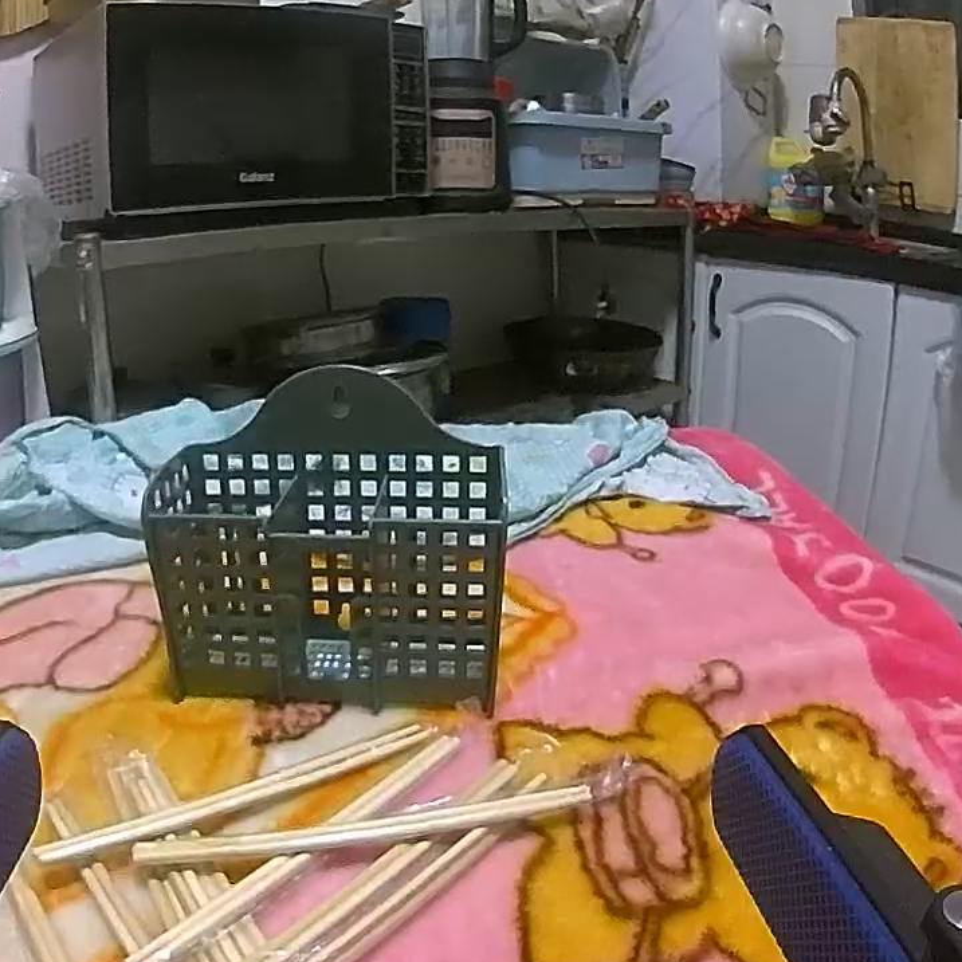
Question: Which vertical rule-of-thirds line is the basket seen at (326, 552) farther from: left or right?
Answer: right

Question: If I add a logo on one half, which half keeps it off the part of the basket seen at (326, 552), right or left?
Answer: right

